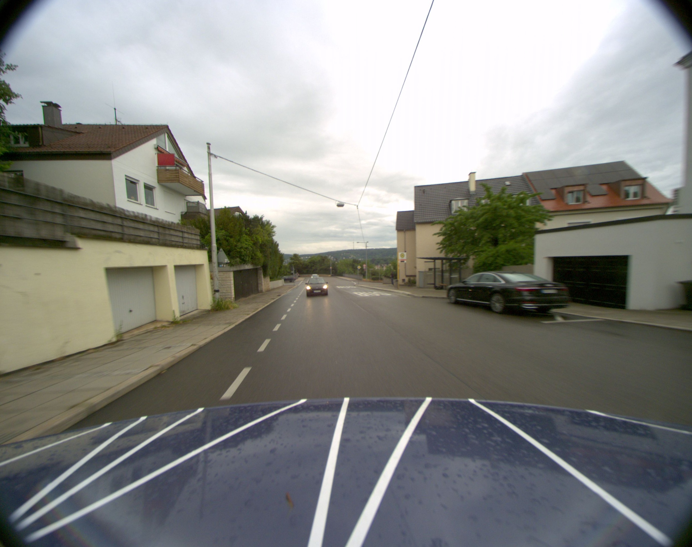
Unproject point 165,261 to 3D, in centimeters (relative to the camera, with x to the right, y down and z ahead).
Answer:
(-655, -52, 875)

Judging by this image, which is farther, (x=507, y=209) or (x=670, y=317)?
(x=507, y=209)

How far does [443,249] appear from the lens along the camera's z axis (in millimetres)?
20625

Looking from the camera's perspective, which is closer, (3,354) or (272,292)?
(3,354)

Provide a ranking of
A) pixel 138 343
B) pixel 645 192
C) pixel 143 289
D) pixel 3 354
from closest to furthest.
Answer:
pixel 3 354 → pixel 138 343 → pixel 143 289 → pixel 645 192

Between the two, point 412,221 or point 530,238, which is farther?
point 412,221

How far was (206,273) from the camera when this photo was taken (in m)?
12.5

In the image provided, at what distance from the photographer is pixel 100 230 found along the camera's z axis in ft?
20.9

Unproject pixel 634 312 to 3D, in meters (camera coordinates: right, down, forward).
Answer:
(9.75, 1.25, 8.25)

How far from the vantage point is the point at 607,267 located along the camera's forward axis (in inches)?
368

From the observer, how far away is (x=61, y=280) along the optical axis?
511 cm

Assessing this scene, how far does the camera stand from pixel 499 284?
8762 mm

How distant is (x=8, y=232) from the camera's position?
14.5 ft

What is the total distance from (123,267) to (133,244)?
110 centimetres

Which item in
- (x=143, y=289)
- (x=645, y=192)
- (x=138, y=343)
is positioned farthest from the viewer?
(x=645, y=192)

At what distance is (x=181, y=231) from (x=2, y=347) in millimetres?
7213

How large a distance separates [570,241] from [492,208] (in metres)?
6.03

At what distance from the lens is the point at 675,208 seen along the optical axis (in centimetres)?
895

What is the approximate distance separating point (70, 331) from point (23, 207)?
8.43 ft

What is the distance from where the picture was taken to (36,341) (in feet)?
14.9

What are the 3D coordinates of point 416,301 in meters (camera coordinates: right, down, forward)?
(3.77, 1.40, 13.25)

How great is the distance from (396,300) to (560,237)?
793 centimetres

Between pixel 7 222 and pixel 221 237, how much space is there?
10.2 m
